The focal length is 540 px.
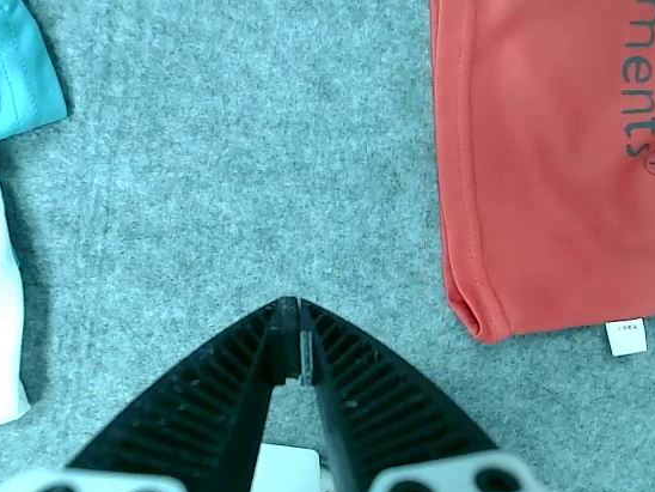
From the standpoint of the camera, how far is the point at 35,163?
0.750 ft

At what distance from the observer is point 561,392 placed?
26.2 cm

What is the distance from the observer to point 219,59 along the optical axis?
0.225 meters

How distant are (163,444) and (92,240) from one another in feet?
0.567

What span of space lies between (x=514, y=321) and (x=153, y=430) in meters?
0.187

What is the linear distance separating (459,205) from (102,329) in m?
0.167

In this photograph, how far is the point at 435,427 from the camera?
8.8 centimetres

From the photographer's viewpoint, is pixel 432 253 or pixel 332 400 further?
pixel 432 253

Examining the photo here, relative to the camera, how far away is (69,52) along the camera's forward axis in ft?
0.724

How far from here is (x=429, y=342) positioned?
254mm

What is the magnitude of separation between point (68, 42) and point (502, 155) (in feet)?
0.610

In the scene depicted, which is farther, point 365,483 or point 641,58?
point 641,58

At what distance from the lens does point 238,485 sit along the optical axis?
94mm

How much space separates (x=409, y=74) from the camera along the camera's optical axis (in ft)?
0.755

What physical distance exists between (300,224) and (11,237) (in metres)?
0.125

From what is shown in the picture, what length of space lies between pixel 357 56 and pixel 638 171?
134 mm

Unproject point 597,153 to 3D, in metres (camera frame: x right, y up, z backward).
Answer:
(0.118, 0.040, -0.240)

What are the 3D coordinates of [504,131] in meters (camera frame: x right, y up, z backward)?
(0.074, 0.048, -0.228)

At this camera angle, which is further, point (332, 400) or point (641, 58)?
point (641, 58)

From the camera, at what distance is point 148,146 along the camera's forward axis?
230 mm

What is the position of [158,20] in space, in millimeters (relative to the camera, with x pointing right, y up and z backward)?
(-70, 92, -220)
